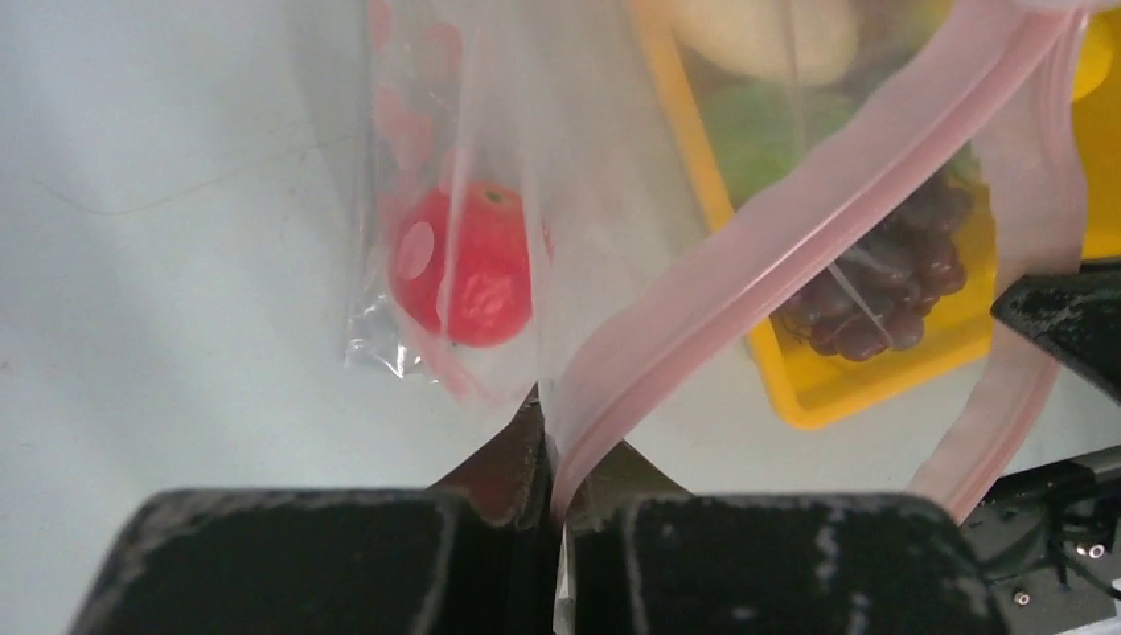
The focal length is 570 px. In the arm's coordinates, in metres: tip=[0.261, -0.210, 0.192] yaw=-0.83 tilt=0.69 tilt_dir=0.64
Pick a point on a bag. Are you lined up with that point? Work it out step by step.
Bag: at (582, 146)
Spot straight below the gripper: (537, 299)
Gap right in the image: about 0.027 m
Gap up in the image: about 0.081 m
Image right, in the arm's axes = (cos(yaw), sin(yaw)) = (cos(-0.83), sin(-0.83)) = (0.675, -0.738)
Image up, in the arm's axes = (-sin(yaw), cos(yaw)) = (0.738, 0.675)
Move = gap right * image right + gap up * image up = 0.027 * (0.675, -0.738) + 0.081 * (0.738, 0.675) = (0.078, 0.035) m
Goal = tip + move = (0.261, -0.210) + (0.078, 0.035) = (0.339, -0.175) m
Distance to move = sqrt(0.078^2 + 0.035^2) = 0.085 m
Lined up (within 0.02 m)? 0.085 >= 0.02, so no
